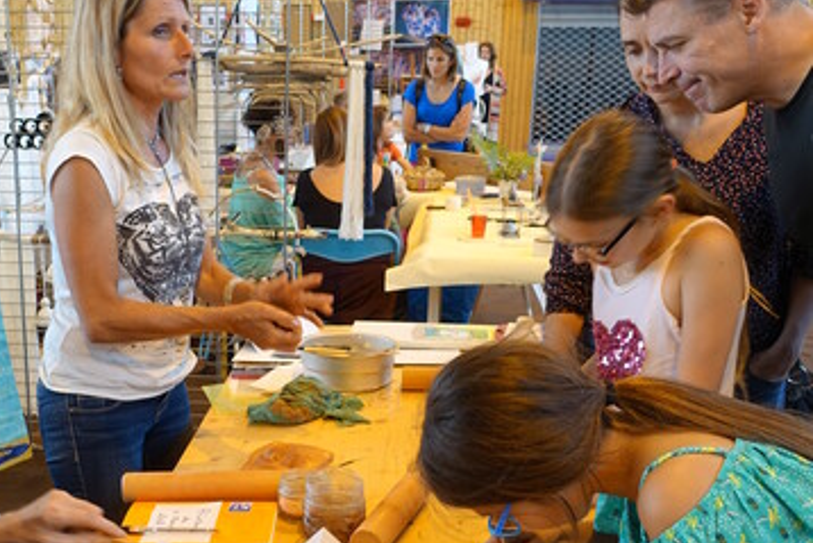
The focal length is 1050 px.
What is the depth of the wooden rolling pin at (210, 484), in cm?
190.2
